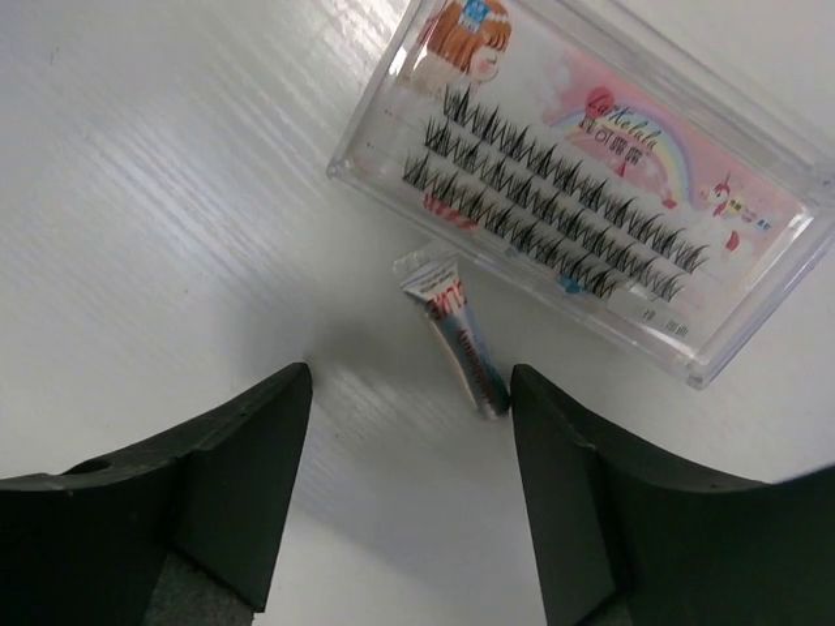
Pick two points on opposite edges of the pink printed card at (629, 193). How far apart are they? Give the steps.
Actual span ≈ 12.3 cm
Edge pixels: (390, 49), (786, 289)
Span in the image = √((786 − 390)² + (289 − 49)²) = 463 px
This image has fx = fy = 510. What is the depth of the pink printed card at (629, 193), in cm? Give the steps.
Distance = focal length × actual span / span in the image = 510 × 12.3 / 463 = 13.5 cm
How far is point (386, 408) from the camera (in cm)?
15.4
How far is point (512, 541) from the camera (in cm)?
17.4
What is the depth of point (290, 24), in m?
0.12
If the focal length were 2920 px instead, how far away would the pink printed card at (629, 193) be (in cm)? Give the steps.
Distance = focal length × actual span / span in the image = 2920 × 12.3 / 463 = 77.6 cm
